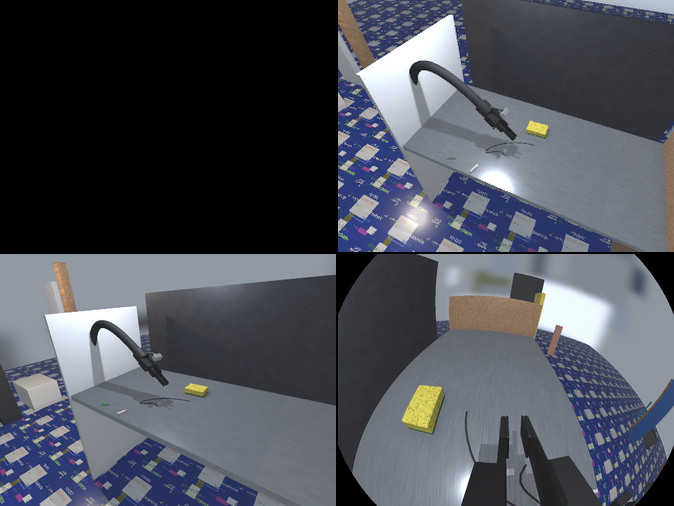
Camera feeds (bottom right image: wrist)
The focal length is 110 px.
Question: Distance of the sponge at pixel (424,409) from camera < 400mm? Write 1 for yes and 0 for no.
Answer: 1

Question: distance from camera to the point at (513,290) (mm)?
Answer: 1645mm

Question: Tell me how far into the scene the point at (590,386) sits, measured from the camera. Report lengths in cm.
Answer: 160.8cm

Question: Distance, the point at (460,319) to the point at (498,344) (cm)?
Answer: 37.4cm

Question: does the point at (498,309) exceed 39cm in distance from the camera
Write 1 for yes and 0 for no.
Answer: 1

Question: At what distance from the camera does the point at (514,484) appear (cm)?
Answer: 13.4cm

